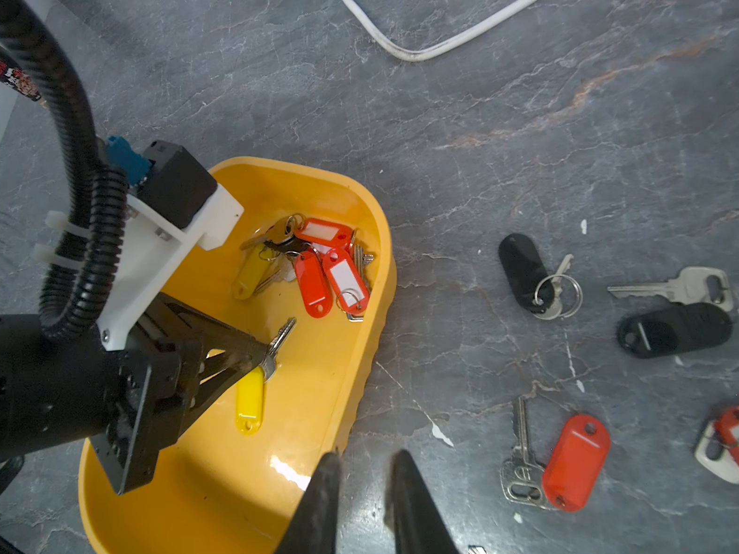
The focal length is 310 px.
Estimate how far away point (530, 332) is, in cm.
19.5
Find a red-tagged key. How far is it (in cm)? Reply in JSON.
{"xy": [585, 442], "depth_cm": 17.2}
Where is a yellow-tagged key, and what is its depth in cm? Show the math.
Pixel: (261, 258)
Edges: (235, 297), (268, 247)
Span in pixels = sqrt((268 - 235)^2 + (297 - 247)^2) = 60 px
Real span ≈ 4.8 cm
Distance = focal length * real span / span in pixels = 310 * 4.8 / 60 = 24.8 cm
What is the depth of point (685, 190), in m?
0.183
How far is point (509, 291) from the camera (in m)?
0.203
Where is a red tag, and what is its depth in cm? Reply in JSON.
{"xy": [311, 277], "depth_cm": 23.8}
